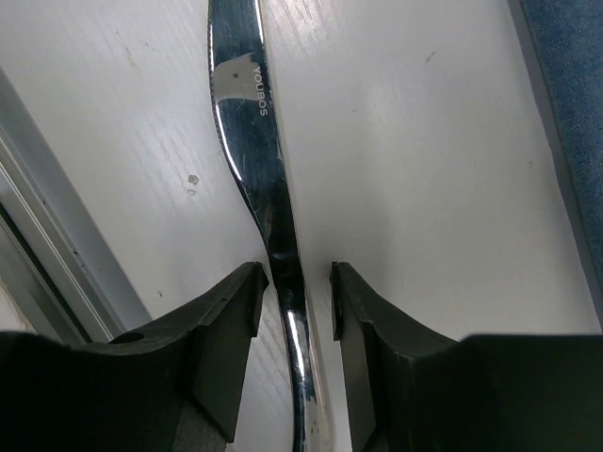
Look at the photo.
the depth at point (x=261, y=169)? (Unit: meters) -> 0.136
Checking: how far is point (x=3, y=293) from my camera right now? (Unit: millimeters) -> 150
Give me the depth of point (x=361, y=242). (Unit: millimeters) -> 145
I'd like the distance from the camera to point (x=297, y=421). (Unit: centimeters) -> 16.6
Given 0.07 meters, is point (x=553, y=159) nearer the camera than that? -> No
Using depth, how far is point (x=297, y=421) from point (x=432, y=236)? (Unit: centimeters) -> 10.2
